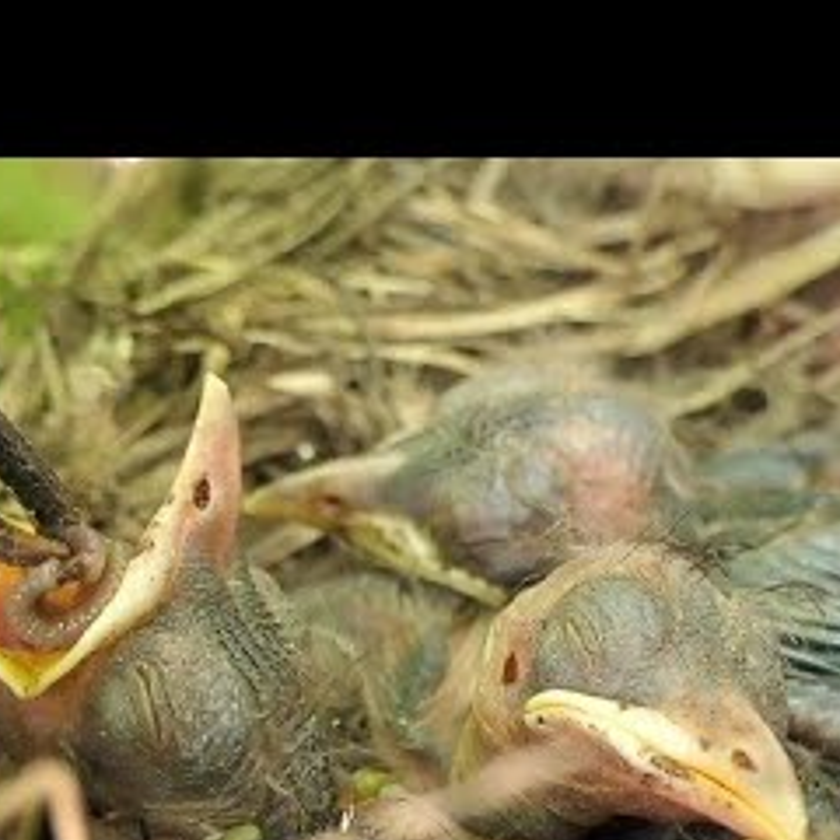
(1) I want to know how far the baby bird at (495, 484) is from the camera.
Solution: 19.8 cm
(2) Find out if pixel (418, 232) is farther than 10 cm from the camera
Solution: yes
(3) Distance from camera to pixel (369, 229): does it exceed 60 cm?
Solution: no
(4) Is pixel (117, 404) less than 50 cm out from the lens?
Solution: yes
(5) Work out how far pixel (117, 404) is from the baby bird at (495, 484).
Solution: 4.3 cm
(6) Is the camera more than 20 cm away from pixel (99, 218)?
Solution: yes
